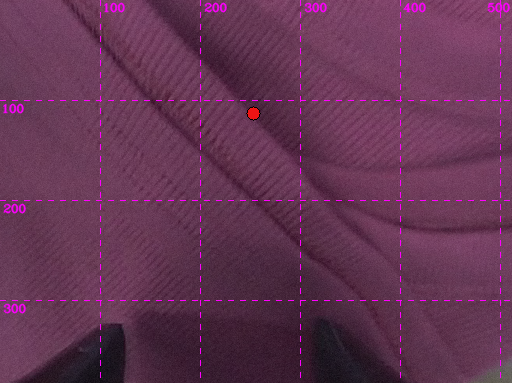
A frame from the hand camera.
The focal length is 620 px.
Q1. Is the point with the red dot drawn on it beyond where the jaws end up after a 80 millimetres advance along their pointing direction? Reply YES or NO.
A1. NO

